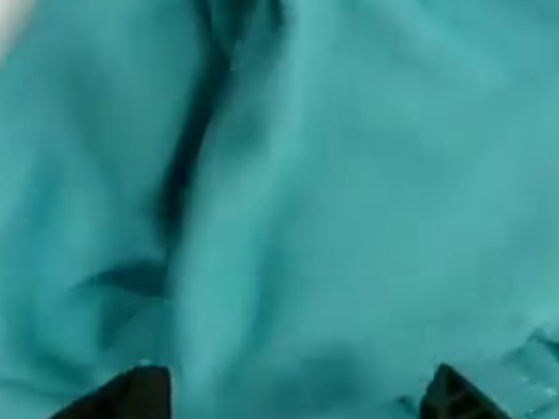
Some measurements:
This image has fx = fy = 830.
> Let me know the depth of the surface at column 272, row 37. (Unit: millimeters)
The camera is separated from the surface at column 272, row 37 by 189 mm.
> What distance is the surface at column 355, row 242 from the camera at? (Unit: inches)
The surface at column 355, row 242 sits 7.1 in from the camera.
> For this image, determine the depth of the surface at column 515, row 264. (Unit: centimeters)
In camera coordinates, the surface at column 515, row 264 has a depth of 17.3 cm.
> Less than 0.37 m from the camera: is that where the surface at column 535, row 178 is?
yes
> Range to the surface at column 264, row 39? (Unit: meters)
The surface at column 264, row 39 lies at roughly 0.190 m from the camera.
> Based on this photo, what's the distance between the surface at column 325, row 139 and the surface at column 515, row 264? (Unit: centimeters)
A string stretched from the surface at column 325, row 139 to the surface at column 515, row 264 would measure 4.8 cm.
